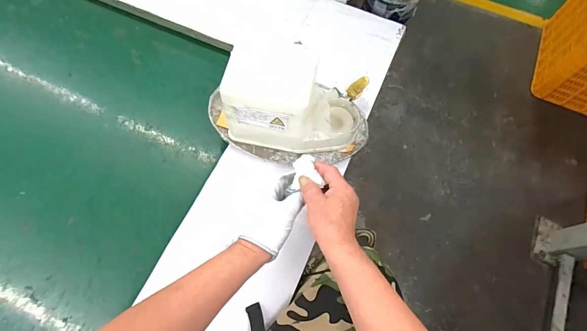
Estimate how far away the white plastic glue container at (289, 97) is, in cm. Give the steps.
Opposite edges: (221, 108), (357, 108)
Physical size ≈ 25.9 cm
Apparent size = 357 - 221 = 136 px
Focal length ≈ 320 px
Depth = focal length · physical size / apparent size = 320 · 25.9 / 136 = 60.9 cm
